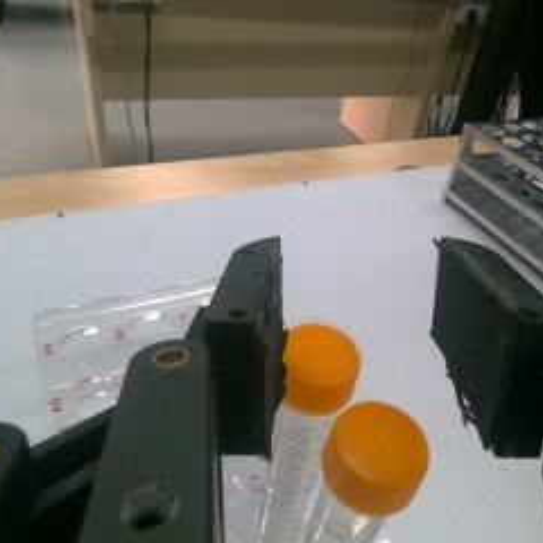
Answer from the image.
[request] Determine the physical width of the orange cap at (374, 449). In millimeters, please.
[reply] 19 mm
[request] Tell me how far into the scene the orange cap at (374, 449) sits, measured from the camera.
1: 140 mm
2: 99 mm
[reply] 2
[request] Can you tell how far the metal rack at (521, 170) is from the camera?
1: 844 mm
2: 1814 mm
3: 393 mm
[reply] 3
